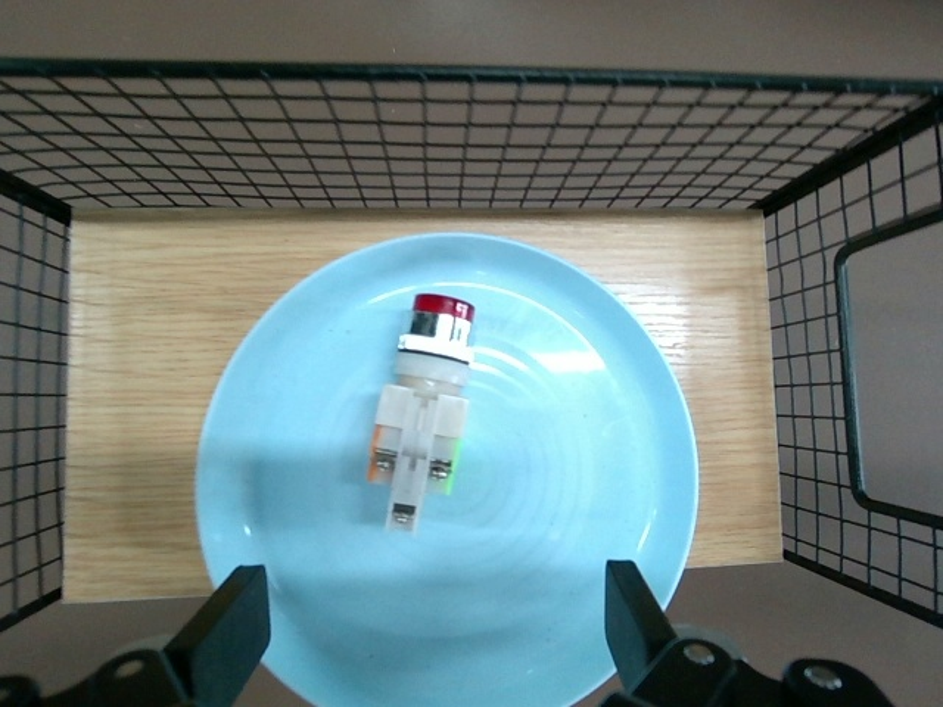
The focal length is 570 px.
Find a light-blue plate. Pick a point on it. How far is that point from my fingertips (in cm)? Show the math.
Where the fingertips would meet: at (440, 575), depth ≈ 16.4 cm
Light-blue plate: at (473, 611), depth ≈ 22.6 cm
Forward = object depth − fingertip depth = 22.6 − 16.4 = 6.2 cm
Right of the fingertips ≈ 0.9 cm
Down from the fingertips ≈ 3.8 cm
Total distance = √(forward² + right² + down²) = √(6.2² + 0.9² + 3.8²) = 7.3 cm
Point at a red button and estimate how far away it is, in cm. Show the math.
Location: (430, 302)
Opposite edges: (414, 299), (473, 312)
Span in the image = √((473 − 414)² + (312 − 299)²) = 60 px
Actual span ≈ 2.2 cm
Depth = focal length × actual span / span in the image = 570 × 2.2 / 60 = 20.9 cm
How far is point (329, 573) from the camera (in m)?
0.220
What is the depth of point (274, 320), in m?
0.211
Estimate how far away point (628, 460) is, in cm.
23.5
